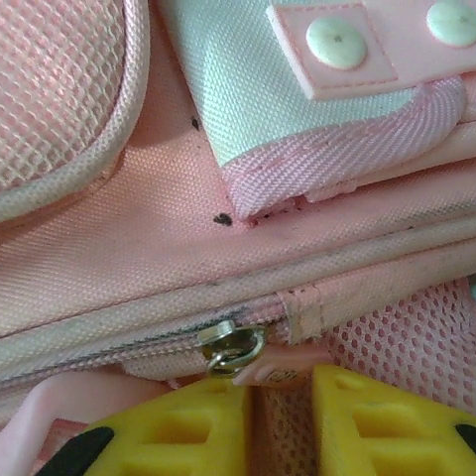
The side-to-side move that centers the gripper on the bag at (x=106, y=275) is 3.7cm to the left.
